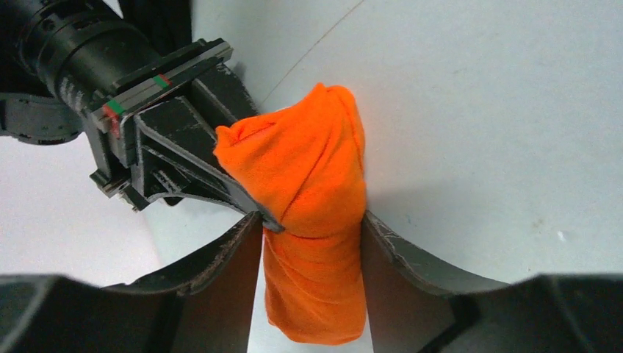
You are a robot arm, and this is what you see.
Relative to the camera, the point at (x=508, y=190) sits at a depth of 10.0 cm.
Relative to the camera, the point at (x=90, y=241) sits at a depth of 51.6 cm.
Relative to the camera, the point at (x=70, y=48) sits at a depth of 15.5 cm.
Relative to the camera, the point at (x=311, y=309) sits at a depth of 14.4 cm.
Relative to the camera, the point at (x=431, y=217) sits at a depth of 12.3 cm.
Relative to the camera, the point at (x=562, y=33) sits at a depth of 8.0 cm.
